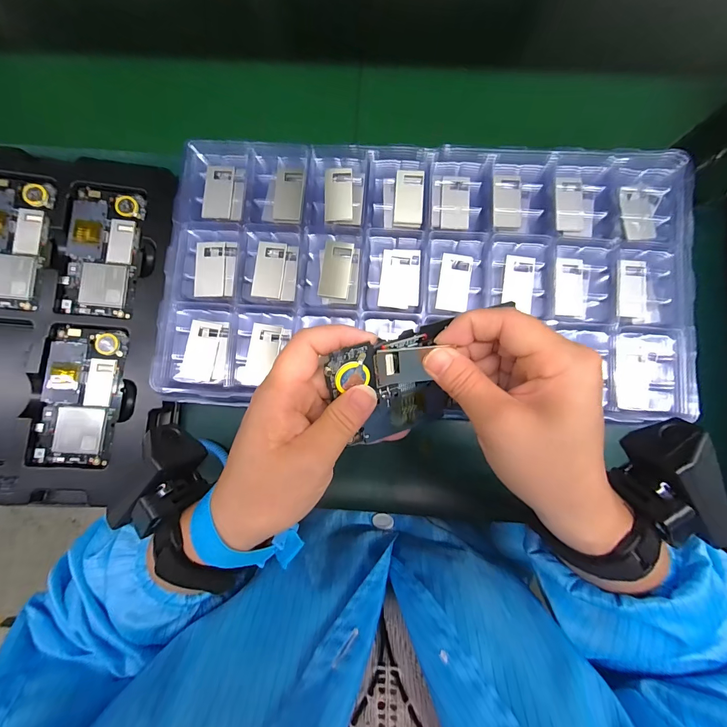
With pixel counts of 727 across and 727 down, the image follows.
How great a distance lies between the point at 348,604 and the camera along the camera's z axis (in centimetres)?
20.9

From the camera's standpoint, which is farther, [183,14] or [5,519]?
[5,519]

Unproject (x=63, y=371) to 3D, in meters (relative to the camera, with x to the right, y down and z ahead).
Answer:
(-0.282, 0.008, 0.331)

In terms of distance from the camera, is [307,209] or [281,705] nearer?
[281,705]

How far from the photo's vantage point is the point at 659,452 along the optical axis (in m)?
0.178

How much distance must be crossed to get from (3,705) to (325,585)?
0.595 ft

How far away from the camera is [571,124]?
1.695 feet

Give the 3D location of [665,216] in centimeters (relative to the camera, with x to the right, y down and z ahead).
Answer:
(23.3, -11.3, 27.1)

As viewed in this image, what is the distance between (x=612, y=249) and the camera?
265 millimetres

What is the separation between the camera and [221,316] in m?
0.271

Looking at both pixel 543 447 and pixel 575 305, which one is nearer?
pixel 543 447

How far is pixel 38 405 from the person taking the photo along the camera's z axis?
32.8 cm

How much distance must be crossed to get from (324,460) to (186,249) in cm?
20.5

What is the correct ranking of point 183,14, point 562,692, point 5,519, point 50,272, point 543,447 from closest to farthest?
point 543,447, point 562,692, point 50,272, point 183,14, point 5,519

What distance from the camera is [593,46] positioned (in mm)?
602

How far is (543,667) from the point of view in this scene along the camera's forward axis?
0.188 m

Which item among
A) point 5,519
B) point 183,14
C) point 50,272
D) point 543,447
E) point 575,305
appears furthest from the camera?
point 5,519

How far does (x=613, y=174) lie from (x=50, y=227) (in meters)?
0.505

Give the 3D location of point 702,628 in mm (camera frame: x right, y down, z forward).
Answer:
(179, 140, 186)

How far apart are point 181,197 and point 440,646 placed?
13.59 inches

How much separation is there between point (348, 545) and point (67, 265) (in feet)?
1.215

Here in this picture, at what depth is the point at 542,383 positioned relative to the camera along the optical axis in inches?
6.41

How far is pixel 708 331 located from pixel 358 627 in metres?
0.469
